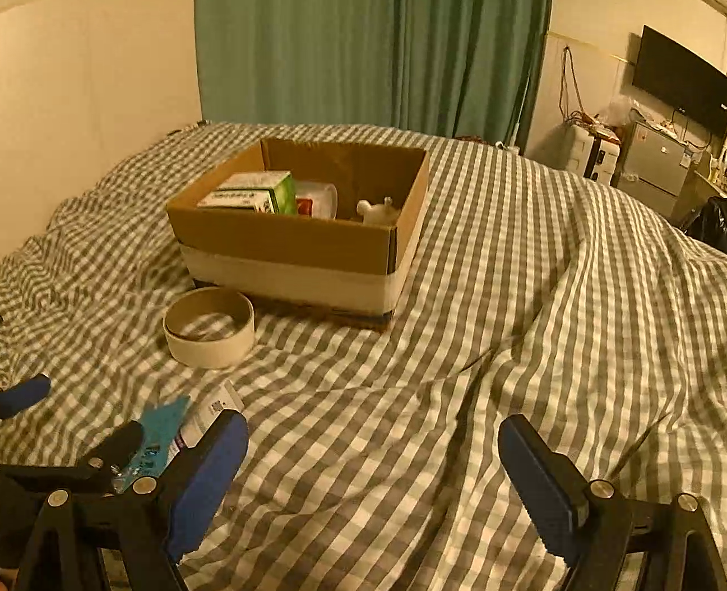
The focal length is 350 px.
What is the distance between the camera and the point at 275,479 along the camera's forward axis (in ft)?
0.595

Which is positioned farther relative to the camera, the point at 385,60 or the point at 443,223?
the point at 385,60

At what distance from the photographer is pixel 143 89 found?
57.3 cm

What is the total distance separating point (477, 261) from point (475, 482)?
0.255 m

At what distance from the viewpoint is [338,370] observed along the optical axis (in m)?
0.275

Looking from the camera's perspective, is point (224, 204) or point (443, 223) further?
point (443, 223)

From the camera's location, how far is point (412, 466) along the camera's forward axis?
0.193m

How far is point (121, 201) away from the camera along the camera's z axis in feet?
1.621

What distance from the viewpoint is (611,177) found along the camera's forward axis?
4.513 feet

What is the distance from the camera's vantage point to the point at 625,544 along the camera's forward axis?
0.042 meters

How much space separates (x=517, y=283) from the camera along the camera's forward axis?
13.38 inches

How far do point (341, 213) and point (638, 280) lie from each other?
1.255 feet

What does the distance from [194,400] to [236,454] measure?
0.163 metres

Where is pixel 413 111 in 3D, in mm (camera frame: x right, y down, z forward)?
(324, -1244, 2084)

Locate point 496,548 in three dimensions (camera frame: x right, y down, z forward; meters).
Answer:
(0.078, 0.147, 0.151)

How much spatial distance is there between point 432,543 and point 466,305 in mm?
228

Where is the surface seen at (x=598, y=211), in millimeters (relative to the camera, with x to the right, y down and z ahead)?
(347, -133, 417)

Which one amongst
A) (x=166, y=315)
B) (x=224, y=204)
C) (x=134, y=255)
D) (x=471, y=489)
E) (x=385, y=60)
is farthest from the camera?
(x=385, y=60)

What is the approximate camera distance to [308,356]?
0.929 ft

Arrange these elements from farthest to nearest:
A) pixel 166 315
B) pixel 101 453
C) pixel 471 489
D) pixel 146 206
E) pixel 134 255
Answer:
pixel 146 206 > pixel 134 255 > pixel 166 315 > pixel 471 489 > pixel 101 453

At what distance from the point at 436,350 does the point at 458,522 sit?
0.509 feet

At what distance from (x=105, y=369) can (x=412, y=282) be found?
324 millimetres

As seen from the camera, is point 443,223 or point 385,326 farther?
point 443,223
